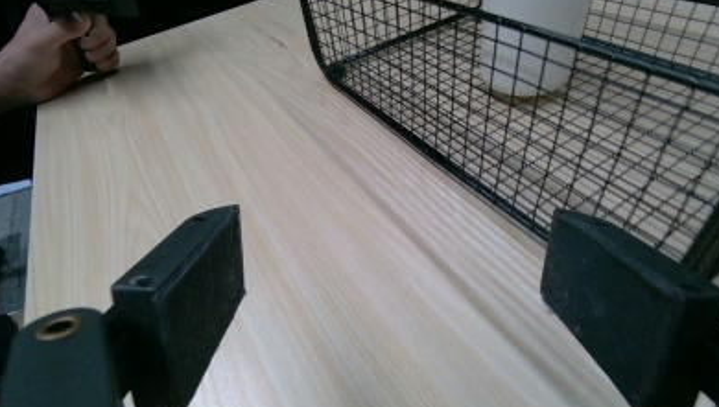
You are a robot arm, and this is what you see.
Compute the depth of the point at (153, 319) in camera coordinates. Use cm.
around 6.1 cm
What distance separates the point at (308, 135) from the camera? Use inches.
around 12.4 in
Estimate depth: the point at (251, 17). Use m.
around 0.535 m
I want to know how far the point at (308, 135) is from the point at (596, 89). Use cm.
around 22.0 cm
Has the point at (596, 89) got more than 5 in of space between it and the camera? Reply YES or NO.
YES
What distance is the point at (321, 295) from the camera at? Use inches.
around 8.2 in
